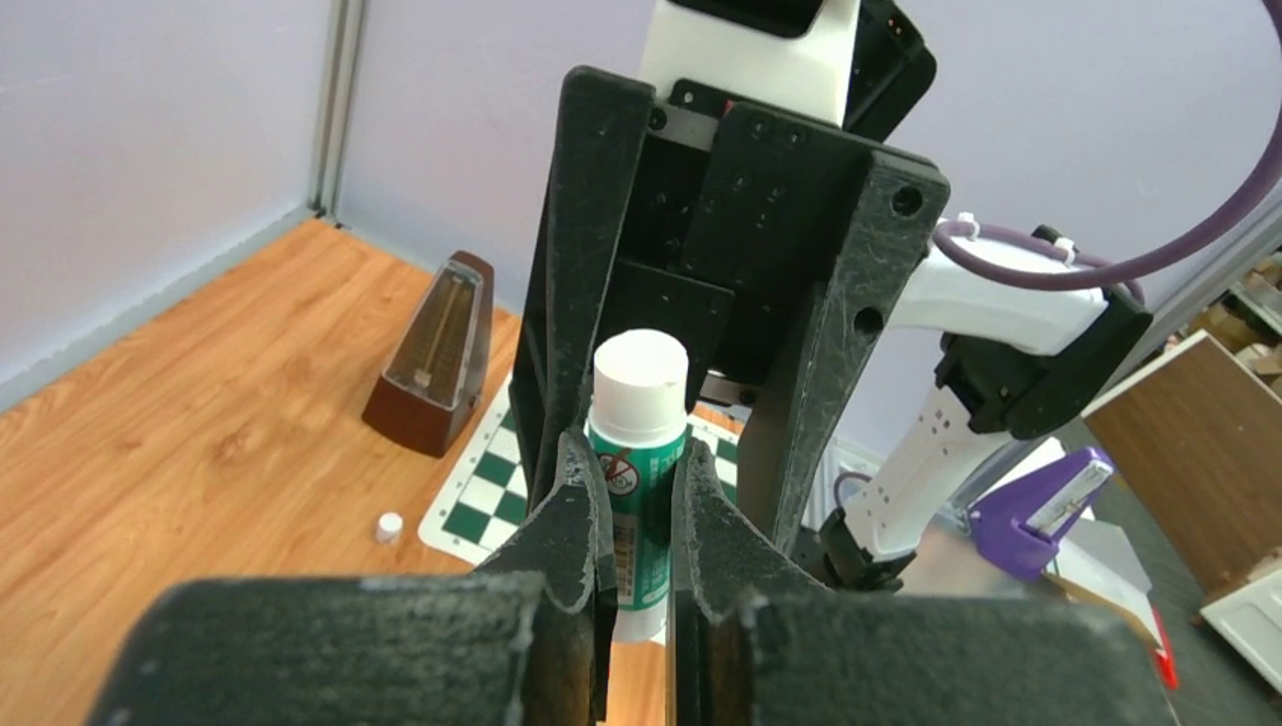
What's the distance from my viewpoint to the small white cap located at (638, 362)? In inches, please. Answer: about 4.7 inches
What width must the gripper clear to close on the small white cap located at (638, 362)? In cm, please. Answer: about 1.6 centimeters
